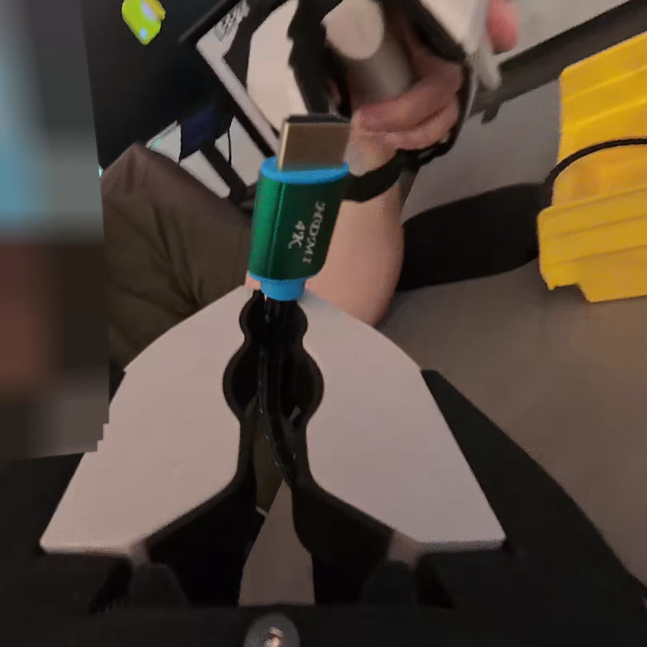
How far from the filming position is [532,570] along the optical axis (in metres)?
0.064

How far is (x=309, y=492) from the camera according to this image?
0.236 ft

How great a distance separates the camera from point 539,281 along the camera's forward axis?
42.6 cm

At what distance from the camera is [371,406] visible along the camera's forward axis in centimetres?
8.8

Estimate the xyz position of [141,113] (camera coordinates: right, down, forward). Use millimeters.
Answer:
(-749, -850, 1816)

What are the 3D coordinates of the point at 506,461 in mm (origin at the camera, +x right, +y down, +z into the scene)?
(29, 22, 80)

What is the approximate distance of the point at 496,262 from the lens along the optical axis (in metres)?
0.458

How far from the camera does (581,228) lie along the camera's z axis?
32.3 cm

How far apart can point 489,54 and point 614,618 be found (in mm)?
162

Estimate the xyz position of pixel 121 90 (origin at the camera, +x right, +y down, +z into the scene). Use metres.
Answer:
(-0.811, -0.922, 1.764)

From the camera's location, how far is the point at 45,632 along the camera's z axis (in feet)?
0.172

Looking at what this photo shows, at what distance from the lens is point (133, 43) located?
5.261 ft

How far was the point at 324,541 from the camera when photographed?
2.88 inches
